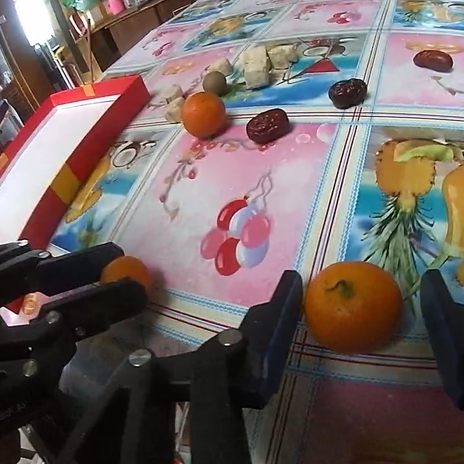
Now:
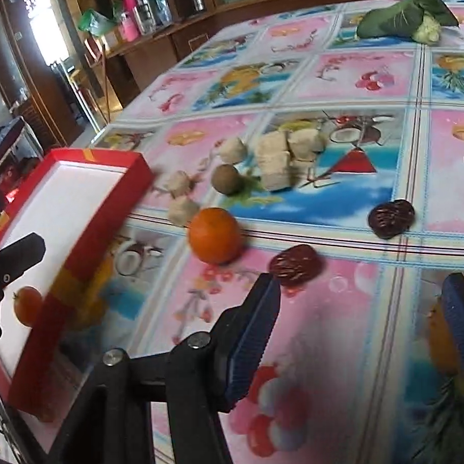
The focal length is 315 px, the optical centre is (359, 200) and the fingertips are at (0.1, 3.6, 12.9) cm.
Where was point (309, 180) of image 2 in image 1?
[284, 79]
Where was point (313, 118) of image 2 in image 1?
[290, 43]
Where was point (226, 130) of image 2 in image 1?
[214, 58]
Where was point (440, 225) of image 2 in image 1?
[389, 99]
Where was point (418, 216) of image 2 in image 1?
[371, 94]
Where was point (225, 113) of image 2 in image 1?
[214, 48]
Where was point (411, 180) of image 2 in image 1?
[367, 74]
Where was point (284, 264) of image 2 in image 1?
[260, 120]
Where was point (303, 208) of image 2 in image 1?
[278, 97]
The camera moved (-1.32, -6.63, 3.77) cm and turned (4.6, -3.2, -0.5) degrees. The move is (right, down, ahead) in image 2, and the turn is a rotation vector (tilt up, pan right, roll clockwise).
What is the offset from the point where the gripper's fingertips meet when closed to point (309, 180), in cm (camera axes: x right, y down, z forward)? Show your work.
Same point in image 1: (284, 79)
Lens distortion: too large to triangulate
Depth ≈ 21.6 cm
Right of the camera = (x - centre x) · depth / focal length = (309 - 359) · 21.6 / 315 = -3.4 cm
Down from the camera = (y - centre y) · depth / focal length = (180 - 200) · 21.6 / 315 = -1.4 cm
Offset = (right, down, depth) - fingertips = (-3.4, -1.4, 21.6) - (0.1, 3.6, 12.9) = (-3.5, -5.0, 8.7) cm
Would closing now pinch that exact spot? no
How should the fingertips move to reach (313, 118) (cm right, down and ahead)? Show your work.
Same point in image 1: (290, 43)
Lens distortion: too large to triangulate
Depth ≈ 26.8 cm
Right of the camera ≈ -4.0 cm
Down from the camera ≈ -7.2 cm
Offset = (right, down, depth) - fingertips = (-4.0, -7.2, 26.8) - (0.1, 3.6, 12.9) = (-4.1, -10.8, 13.9) cm
Would closing now pinch that exact spot? no
